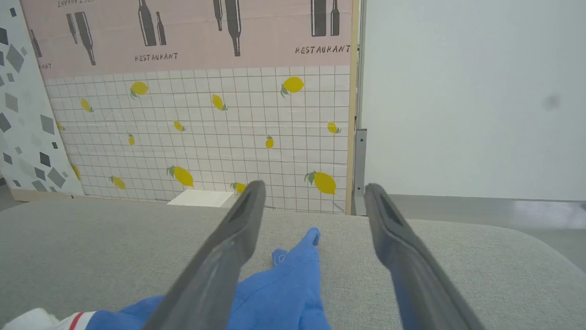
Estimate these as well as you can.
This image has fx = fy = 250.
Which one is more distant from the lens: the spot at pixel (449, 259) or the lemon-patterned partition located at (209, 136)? The lemon-patterned partition located at (209, 136)
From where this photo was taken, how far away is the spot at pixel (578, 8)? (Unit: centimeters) 73.5 centimeters
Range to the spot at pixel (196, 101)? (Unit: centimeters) 94.3 centimeters
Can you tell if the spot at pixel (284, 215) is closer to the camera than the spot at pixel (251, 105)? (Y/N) Y
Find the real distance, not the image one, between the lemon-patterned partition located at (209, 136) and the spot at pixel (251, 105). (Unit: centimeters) 21.5 centimeters
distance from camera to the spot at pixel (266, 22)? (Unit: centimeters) 79.6 centimeters
